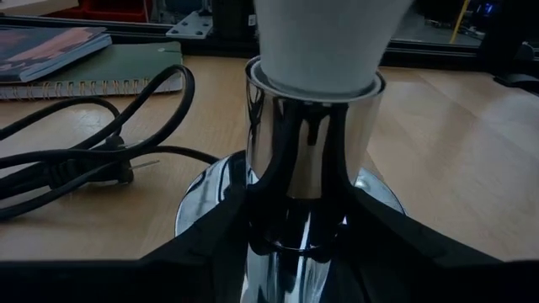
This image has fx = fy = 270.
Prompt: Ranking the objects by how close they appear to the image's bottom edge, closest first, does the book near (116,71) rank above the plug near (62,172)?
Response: no

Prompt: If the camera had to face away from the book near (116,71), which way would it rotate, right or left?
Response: right

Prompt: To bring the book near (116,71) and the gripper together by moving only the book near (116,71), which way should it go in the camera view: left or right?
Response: right

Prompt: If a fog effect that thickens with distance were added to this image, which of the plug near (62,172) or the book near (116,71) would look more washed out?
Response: the book

